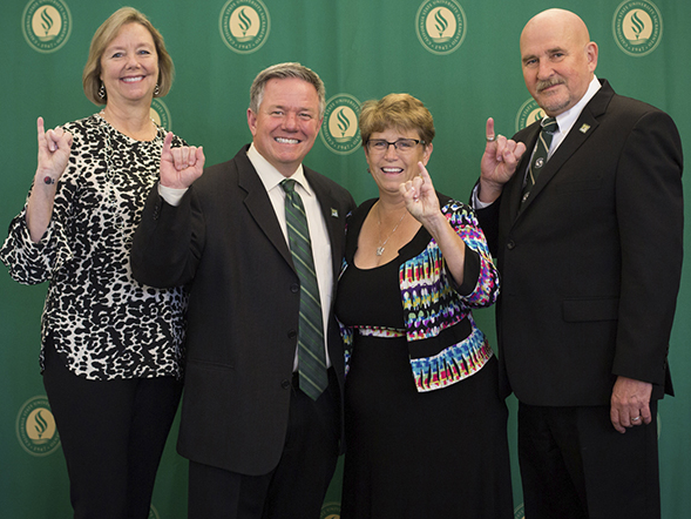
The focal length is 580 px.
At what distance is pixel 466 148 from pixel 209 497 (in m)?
1.78

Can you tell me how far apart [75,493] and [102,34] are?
56.1 inches

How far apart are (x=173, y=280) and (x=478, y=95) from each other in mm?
1668

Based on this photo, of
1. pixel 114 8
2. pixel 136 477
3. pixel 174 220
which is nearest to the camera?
pixel 174 220

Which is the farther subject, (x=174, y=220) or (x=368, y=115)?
(x=368, y=115)

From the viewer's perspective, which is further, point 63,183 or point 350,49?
point 350,49

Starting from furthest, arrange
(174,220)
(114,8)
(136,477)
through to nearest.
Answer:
(114,8)
(136,477)
(174,220)

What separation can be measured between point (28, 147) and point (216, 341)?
1.51 m

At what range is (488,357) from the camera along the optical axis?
6.20 ft

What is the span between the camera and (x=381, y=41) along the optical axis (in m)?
2.60

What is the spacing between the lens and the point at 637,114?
1650 millimetres

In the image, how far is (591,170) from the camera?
5.52ft

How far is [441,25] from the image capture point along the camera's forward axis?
260 centimetres

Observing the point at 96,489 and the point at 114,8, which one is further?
the point at 114,8

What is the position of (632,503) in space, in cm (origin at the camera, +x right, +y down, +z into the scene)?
(81, 69, 165)

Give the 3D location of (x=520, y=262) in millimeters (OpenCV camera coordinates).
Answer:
(524, 9, 1751)

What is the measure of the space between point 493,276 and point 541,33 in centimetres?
79

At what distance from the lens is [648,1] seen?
8.51 ft

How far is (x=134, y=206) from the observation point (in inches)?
68.9

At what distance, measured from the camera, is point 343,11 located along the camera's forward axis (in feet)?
8.46

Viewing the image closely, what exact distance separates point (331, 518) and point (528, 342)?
4.75ft

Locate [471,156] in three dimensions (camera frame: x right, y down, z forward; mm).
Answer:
(567, -463, 2640)

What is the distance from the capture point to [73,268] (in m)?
1.73
